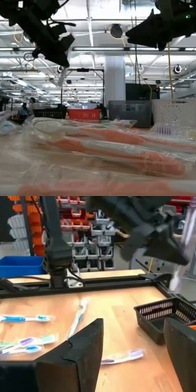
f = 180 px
Relative to the gripper, the black bin near (167, 314) is on the right.
The forward distance from the fingertips along the gripper's axis to the black bin near (167, 314) is 366 mm.
